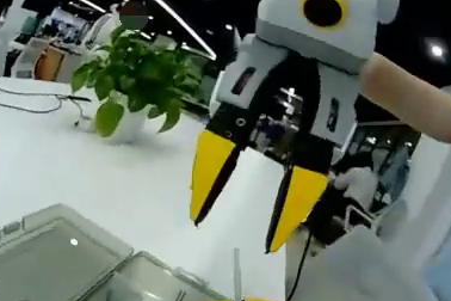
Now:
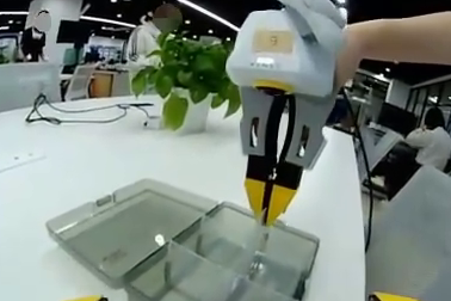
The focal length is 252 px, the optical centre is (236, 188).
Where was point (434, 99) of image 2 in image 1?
[372, 140]
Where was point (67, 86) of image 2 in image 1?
[16, 56]
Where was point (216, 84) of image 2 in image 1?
[158, 94]
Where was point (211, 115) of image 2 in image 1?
[146, 126]
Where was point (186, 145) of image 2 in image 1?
[112, 156]
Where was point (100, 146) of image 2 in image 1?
[24, 143]
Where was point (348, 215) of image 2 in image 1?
[271, 263]
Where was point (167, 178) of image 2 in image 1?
[85, 199]
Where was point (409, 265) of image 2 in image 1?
out of view
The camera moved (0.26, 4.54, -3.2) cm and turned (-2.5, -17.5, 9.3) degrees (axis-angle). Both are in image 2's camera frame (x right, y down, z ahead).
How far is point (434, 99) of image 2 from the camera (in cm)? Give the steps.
In image 1: (372, 140)
Lens distortion: too large to triangulate
Depth ≈ 365.3 cm
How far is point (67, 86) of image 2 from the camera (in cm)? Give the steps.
In image 1: (16, 56)
Lens distortion: too large to triangulate
Depth ≈ 222.2 cm
